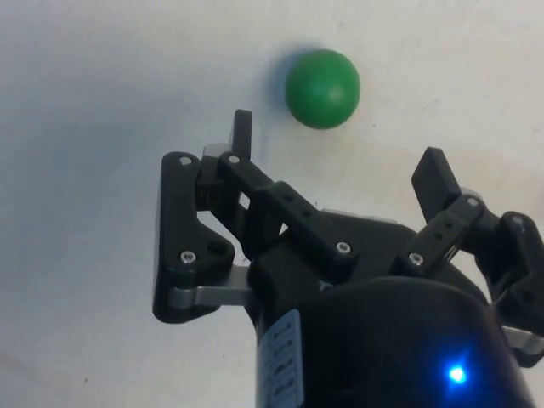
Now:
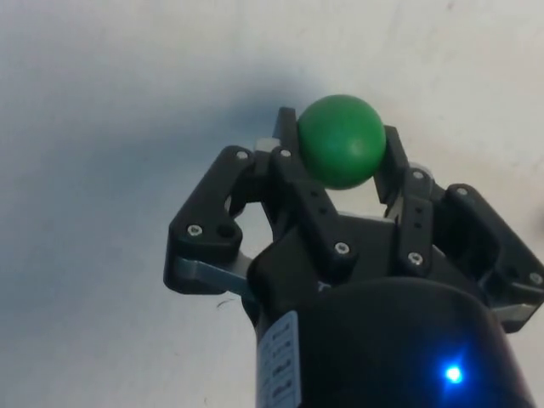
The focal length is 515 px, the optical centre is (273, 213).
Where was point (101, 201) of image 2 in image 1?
[142, 150]
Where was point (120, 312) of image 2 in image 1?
[151, 262]
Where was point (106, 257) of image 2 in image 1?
[142, 206]
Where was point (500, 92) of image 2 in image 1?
[527, 58]
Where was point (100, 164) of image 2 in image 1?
[144, 113]
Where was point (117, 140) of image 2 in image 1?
[162, 90]
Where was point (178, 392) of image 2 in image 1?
[200, 346]
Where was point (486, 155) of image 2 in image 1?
[510, 121]
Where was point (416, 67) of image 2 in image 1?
[450, 29]
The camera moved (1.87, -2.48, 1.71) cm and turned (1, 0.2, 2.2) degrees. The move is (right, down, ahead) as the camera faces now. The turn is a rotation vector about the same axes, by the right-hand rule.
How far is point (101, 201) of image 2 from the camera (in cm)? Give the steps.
Match in image 1: (142, 150)
Lens distortion: small
With the camera's turn undone = (142, 150) rotated by (-1, -0.2, -2.2) degrees = (138, 164)
Parallax in x = 138 - 101 = 37 px
Pixels from centre = 138 - 273 = -135 px
Depth = (focal length * move right - pixels from centre * move ahead) / parallax = (515 * 1.87 - (-135) * 1.71) / 37 = (963.05 - (-230.85)) / 37 = 1193.9 / 37 = 32.3 cm
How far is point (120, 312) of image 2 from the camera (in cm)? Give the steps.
Match in image 1: (151, 262)
Lens distortion: small
With the camera's turn undone = (151, 262) rotated by (-1, -0.2, -2.2) degrees = (151, 276)
Parallax in y = 276 - 312 = -36 px
Pixels from centre = 276 - 213 = 63 px
Depth = (focal length * move down - pixels from centre * move ahead) / parallax = (515 * (-2.48) - 63 * 1.71) / (-36) = (-1277.2 - 107.73) / (-36) = -1384.93 / (-36) = 38.5 cm
